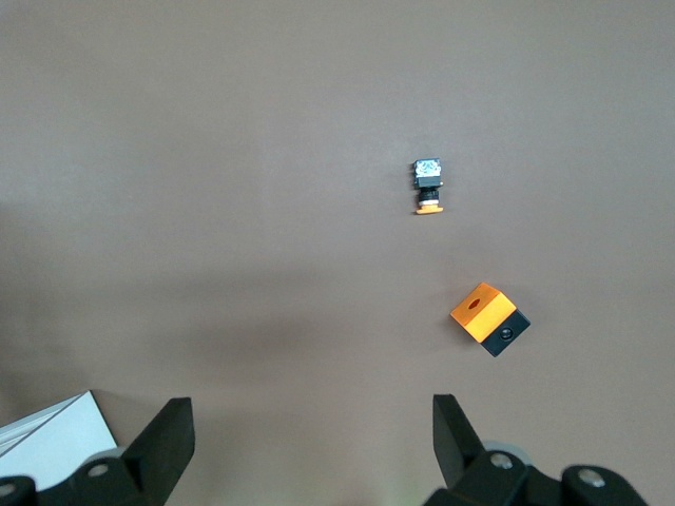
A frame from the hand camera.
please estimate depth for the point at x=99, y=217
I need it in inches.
Approx. 24.3 inches
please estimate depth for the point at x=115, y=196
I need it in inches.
Approx. 24.2 inches
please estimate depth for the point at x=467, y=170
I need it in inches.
Approx. 24.1 inches
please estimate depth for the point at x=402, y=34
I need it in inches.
Approx. 23.1 inches
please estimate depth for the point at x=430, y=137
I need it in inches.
Approx. 23.9 inches
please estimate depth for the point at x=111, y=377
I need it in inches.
Approx. 25.6 inches
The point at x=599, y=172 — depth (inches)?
Approx. 24.2 inches
